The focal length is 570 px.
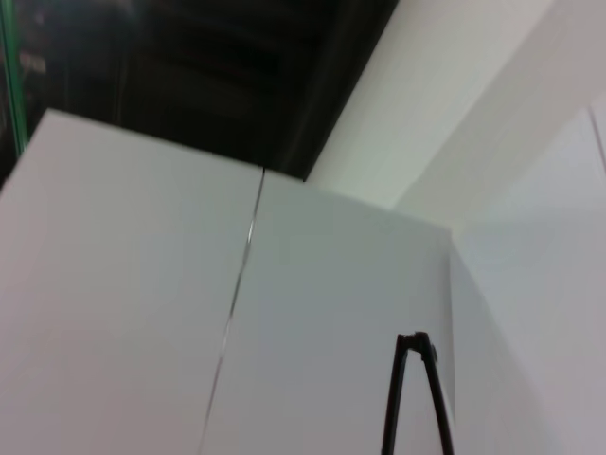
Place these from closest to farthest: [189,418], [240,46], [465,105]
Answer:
1. [189,418]
2. [465,105]
3. [240,46]

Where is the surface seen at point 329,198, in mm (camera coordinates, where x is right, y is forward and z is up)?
(36, 1064, 56)

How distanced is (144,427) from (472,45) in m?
0.976

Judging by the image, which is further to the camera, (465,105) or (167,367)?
(465,105)

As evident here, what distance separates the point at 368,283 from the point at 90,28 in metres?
2.830

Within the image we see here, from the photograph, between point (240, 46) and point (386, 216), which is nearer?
point (386, 216)

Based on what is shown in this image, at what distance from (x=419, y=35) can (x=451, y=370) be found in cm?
100.3

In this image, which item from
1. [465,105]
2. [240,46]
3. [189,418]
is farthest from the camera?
[240,46]

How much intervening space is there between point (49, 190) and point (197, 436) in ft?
1.499

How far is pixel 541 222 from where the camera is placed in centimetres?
82.3

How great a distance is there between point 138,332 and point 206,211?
0.781 ft

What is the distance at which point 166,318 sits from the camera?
0.868 meters

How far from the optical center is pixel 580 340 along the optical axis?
0.685m

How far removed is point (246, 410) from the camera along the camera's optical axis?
0.826m

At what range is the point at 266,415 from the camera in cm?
82.9

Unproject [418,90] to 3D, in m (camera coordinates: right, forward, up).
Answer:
(0.278, 1.476, 0.355)

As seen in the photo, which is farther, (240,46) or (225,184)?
(240,46)

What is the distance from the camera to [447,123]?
1.244 metres

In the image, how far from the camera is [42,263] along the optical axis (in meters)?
0.867

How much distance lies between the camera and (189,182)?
1007 mm

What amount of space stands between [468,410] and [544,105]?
0.481 meters

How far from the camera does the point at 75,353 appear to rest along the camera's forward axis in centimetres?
81.3

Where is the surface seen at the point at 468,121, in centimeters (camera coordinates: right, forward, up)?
(31.6, 114.7, 21.3)
